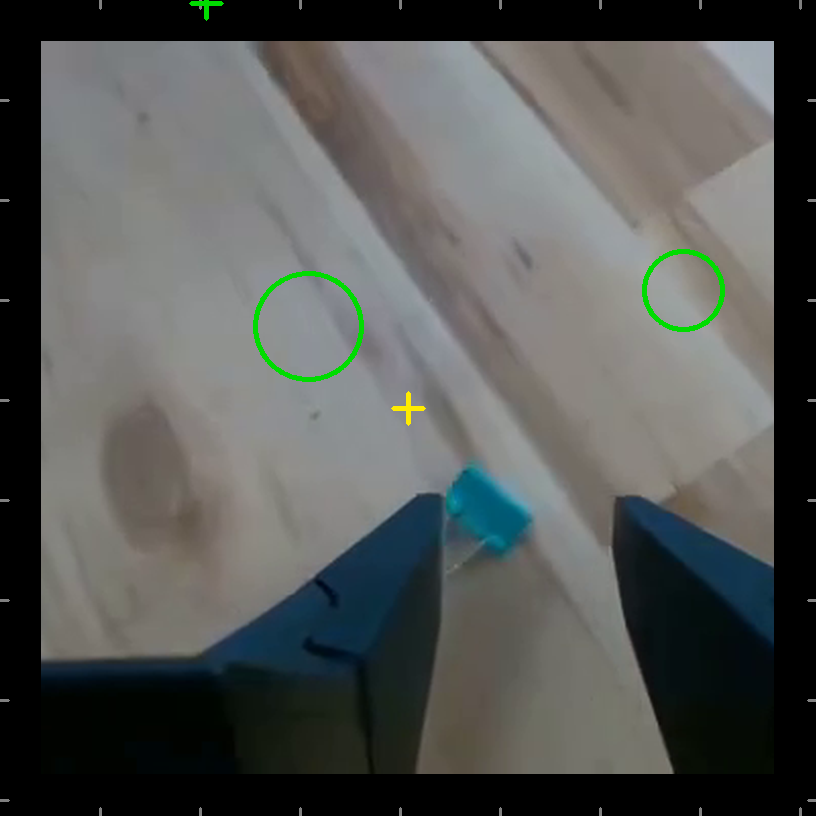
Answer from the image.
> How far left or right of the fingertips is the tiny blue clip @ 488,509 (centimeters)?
0.8cm left to line up with the tiny blue clip @ 488,509.
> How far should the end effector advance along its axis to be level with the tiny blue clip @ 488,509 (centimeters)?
1.0cm.
